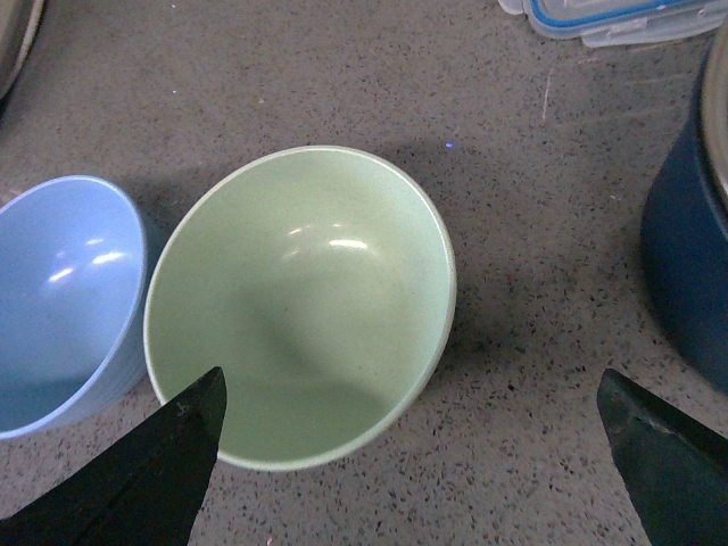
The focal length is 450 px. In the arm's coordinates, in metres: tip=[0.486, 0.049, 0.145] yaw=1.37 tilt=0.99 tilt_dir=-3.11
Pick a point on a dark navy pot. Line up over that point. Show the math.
Dark navy pot: pixel (684, 245)
Where the gripper would land: (461, 431)
Gap right in the image ≈ 0.083 m
Gap up in the image ≈ 0.052 m
Image right, in the arm's axes = (cos(yaw), sin(yaw)) = (cos(1.37), sin(1.37)) = (0.199, 0.980)
Image up, in the arm's axes = (-sin(yaw), cos(yaw)) = (-0.980, 0.199)
Move = gap right · image right + gap up · image up = 0.083 · (0.199, 0.980) + 0.052 · (-0.980, 0.199) = (-0.034, 0.092) m
Target = tip + move = (0.486, 0.049) + (-0.034, 0.092) = (0.452, 0.141) m
Length of the move = √((-0.034)² + 0.092²) = 0.098 m
Lined up before the move (within 0.02 m)? 0.098 ≥ 0.02, so no
